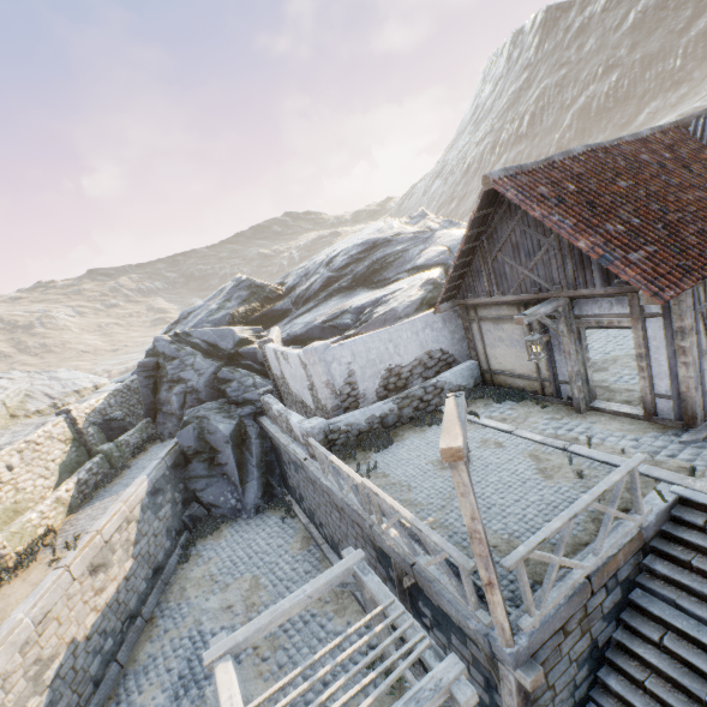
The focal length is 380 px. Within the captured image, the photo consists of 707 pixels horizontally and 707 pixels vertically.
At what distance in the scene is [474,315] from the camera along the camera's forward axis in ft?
38.8

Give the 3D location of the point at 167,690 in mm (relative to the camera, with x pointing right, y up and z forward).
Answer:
(-4688, -8485, 9356)

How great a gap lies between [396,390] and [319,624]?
679 cm

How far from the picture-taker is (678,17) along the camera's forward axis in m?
71.1

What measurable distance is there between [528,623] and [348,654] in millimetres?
2669

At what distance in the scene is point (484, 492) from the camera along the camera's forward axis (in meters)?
7.87

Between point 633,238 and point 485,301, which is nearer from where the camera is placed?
point 633,238

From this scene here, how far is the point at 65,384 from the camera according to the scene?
77.4 ft

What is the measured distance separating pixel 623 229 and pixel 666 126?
6.55 m

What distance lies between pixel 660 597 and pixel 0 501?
17300 millimetres

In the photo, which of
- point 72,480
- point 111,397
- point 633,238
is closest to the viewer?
point 633,238

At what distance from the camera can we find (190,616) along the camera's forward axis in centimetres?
1150

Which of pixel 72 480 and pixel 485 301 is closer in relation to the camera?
pixel 485 301

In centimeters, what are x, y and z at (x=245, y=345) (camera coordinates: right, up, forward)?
(-565, 43, 1994)

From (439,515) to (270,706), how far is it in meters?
5.83

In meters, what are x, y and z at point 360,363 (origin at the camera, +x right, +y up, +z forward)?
(0.21, -0.30, 11.83)

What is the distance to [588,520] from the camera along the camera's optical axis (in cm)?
643

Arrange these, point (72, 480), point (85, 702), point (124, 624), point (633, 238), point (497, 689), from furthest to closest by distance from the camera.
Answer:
point (72, 480)
point (124, 624)
point (85, 702)
point (633, 238)
point (497, 689)

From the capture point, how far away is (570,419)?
372 inches

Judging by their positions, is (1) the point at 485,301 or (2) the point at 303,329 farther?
(2) the point at 303,329

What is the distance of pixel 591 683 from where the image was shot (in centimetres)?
585

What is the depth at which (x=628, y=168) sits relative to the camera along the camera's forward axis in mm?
9430

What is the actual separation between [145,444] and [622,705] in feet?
63.1
